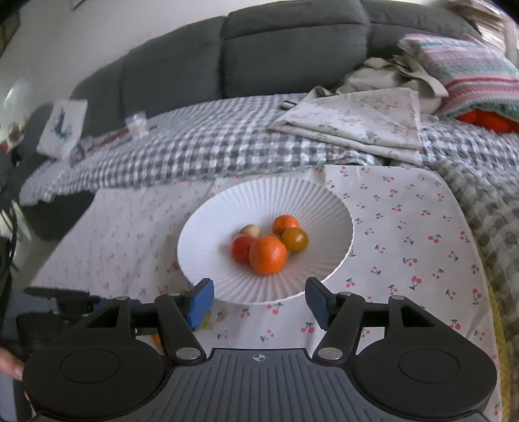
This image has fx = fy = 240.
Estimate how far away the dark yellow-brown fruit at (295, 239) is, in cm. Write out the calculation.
True size ~ 3.0 cm
Edge pixels: (288, 228), (302, 250)
Size in pixels = sqrt((302 - 288)**2 + (250 - 228)**2) = 26 px
Depth = focal length * true size / size in pixels = 240 * 3.0 / 26 = 27.7 cm
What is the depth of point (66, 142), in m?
1.00
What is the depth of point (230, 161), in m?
0.46
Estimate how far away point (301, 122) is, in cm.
43.9
